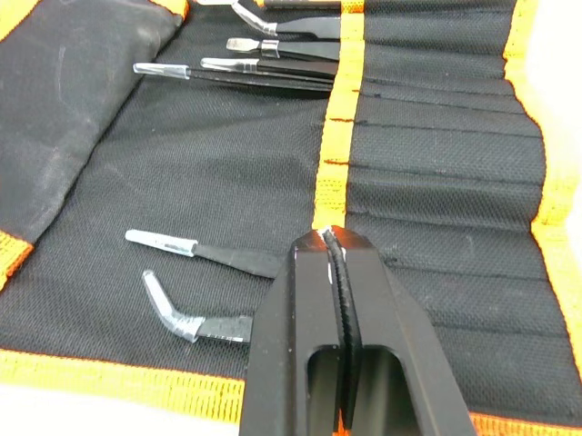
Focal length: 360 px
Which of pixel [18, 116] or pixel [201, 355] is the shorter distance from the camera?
pixel [201, 355]

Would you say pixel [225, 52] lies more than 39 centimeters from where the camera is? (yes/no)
no

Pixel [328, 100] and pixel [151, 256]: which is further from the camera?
pixel [328, 100]

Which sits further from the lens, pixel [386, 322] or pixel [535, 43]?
pixel [535, 43]

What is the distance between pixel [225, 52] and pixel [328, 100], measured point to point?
5.7 centimeters

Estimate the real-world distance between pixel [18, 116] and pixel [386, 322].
14.5 centimeters

